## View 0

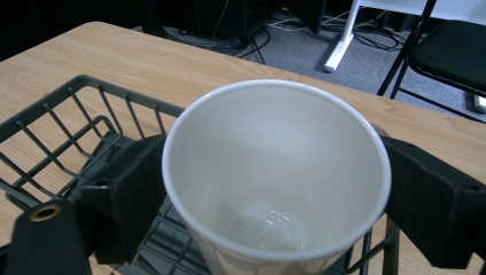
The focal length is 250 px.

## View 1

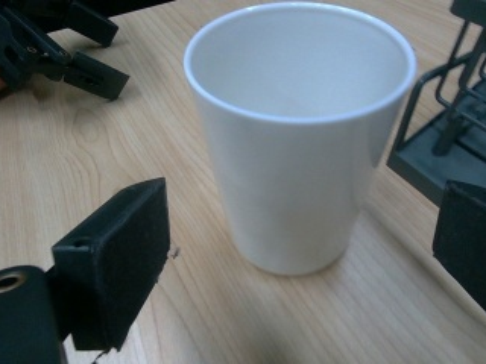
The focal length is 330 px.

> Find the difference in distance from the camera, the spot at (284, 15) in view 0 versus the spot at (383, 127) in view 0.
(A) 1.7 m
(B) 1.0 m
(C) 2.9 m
(A)
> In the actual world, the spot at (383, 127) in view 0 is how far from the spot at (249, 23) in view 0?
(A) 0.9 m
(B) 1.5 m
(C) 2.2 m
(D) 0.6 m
(B)
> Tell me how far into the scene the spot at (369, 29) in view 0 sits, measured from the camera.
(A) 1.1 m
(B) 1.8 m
(B)
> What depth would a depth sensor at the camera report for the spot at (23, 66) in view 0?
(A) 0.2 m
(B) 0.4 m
(B)
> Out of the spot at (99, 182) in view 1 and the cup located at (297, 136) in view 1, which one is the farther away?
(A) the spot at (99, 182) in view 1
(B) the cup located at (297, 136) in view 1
(A)
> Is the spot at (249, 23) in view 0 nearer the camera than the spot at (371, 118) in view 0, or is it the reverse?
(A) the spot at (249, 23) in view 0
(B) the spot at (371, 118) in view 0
(B)
